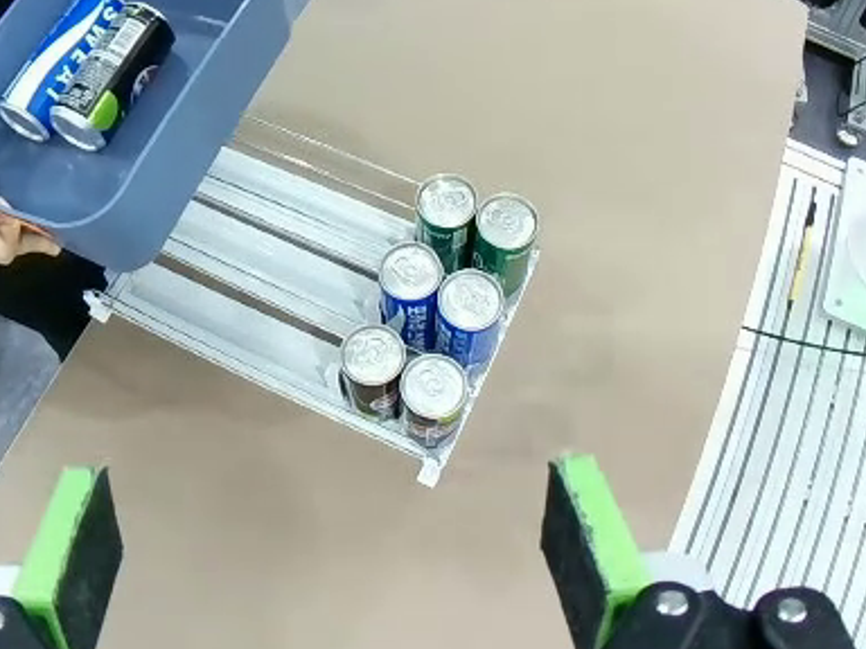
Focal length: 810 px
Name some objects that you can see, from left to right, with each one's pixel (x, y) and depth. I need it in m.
1. black soda can: [102, 91]; 0.587 m
2. metal rack: [276, 258]; 0.806 m
3. black soda can: [373, 357]; 0.626 m
4. blue soda can: [411, 273]; 0.639 m
5. blue soda can: [472, 303]; 0.621 m

